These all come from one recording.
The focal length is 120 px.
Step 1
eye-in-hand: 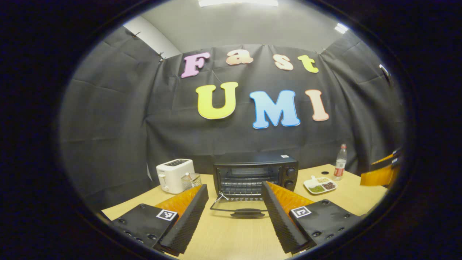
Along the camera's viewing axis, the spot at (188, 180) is 51 centimetres out.
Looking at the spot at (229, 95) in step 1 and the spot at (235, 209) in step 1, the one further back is the spot at (229, 95) in step 1.
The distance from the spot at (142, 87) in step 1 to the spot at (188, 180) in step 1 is 103 centimetres.
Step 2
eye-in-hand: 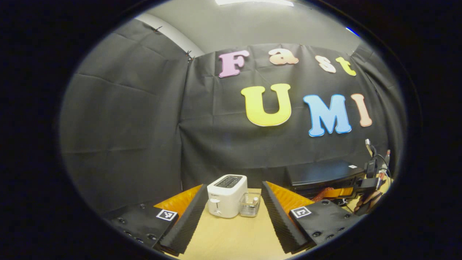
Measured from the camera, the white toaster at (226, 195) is 36 centimetres away.
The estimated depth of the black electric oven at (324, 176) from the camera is 31 centimetres.
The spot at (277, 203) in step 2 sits 8 centimetres from the camera.
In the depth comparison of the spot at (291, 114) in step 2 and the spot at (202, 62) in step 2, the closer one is the spot at (291, 114) in step 2.
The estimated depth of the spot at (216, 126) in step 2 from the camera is 82 centimetres.
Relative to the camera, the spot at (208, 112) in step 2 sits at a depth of 85 centimetres.
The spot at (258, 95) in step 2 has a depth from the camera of 78 centimetres.
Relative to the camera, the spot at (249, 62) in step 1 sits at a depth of 92 centimetres.
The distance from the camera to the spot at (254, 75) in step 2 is 84 centimetres.
